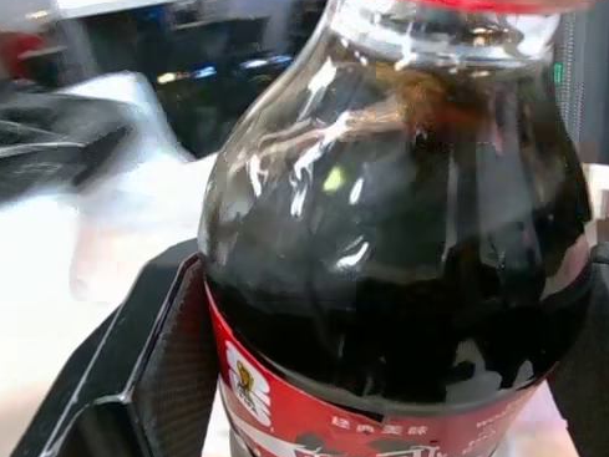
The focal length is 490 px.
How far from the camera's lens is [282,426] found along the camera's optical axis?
0.071 meters

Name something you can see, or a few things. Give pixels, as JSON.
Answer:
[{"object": "dark cola bottle", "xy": [399, 264]}]

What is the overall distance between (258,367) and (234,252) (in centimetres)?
1.6

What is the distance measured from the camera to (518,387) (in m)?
0.067

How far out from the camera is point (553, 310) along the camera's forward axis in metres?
0.066

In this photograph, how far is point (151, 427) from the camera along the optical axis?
64 mm

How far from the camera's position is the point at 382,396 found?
6.2 cm

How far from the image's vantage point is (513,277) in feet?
0.202

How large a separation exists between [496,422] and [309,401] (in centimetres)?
2.8

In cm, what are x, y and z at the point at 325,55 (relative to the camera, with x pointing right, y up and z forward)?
(0.3, 2.4, 6.6)

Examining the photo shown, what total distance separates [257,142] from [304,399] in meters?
0.035

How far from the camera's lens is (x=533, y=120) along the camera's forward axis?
6.3cm

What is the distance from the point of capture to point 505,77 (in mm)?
59

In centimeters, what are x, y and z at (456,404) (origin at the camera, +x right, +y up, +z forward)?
(2.0, -2.3, 6.3)
